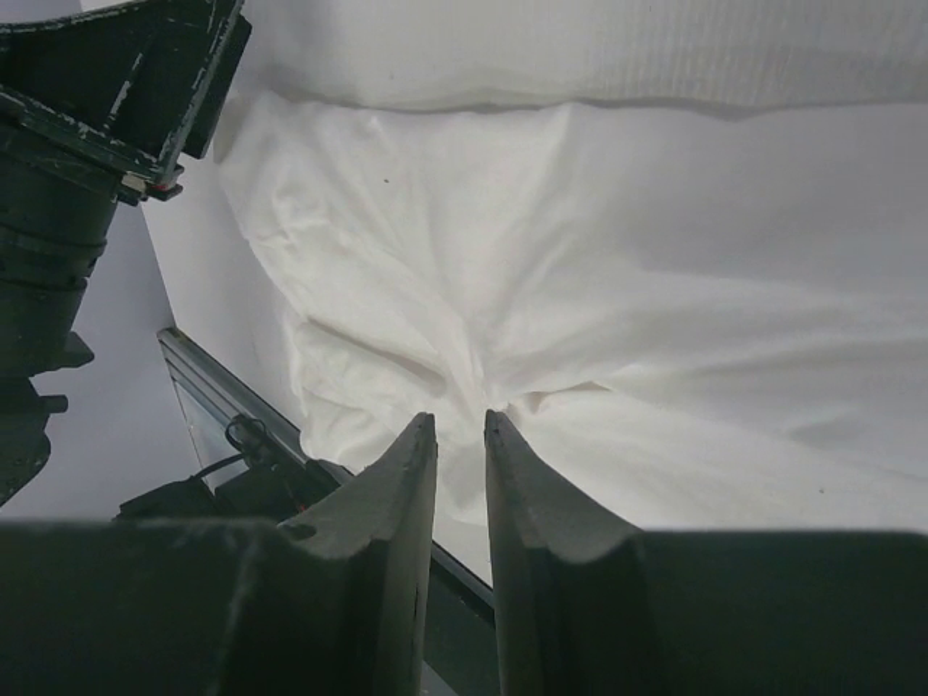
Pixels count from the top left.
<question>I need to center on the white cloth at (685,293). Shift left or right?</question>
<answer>Right.</answer>
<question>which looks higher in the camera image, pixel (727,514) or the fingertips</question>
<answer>The fingertips.</answer>
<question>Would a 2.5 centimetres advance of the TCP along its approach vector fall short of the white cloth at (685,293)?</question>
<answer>Yes.</answer>
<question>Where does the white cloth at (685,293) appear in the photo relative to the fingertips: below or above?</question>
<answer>Above.</answer>
